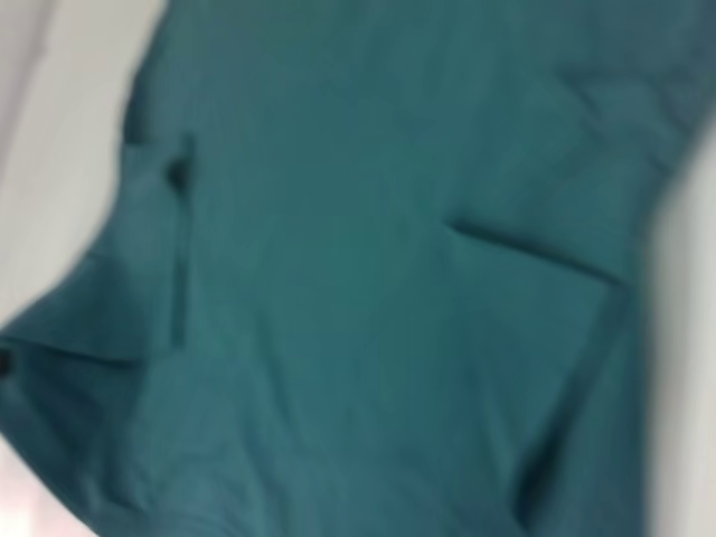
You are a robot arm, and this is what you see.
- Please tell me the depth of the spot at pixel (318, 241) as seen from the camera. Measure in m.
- roughly 0.41 m
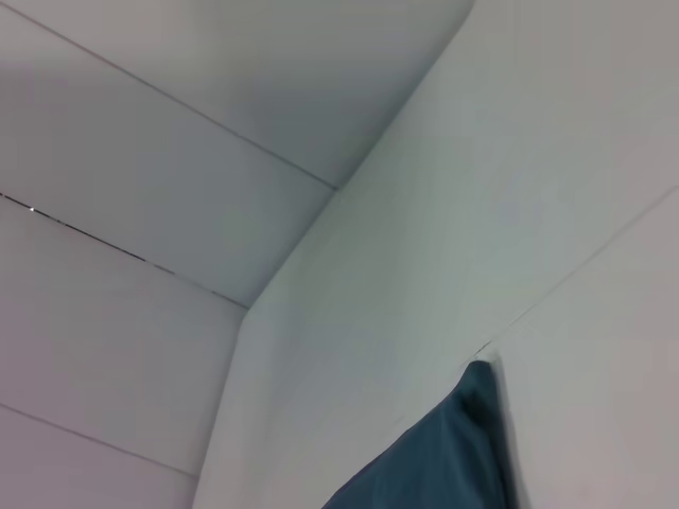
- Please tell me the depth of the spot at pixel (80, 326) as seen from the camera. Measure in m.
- roughly 1.12 m
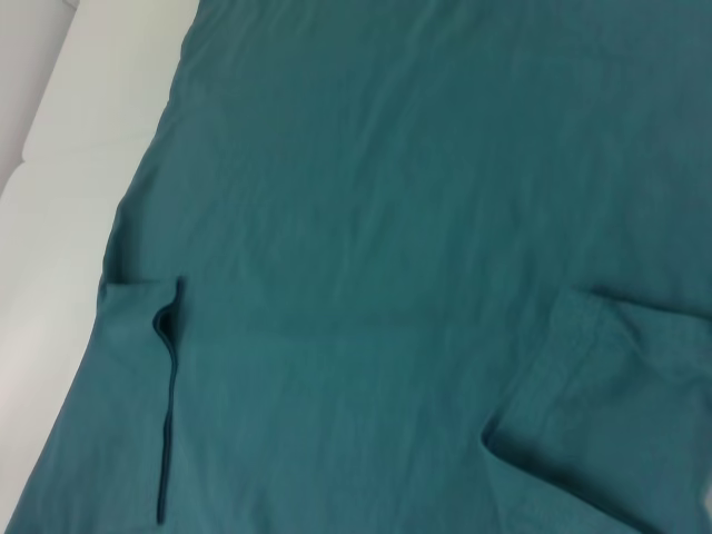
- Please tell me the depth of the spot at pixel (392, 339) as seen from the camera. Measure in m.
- roughly 0.38 m
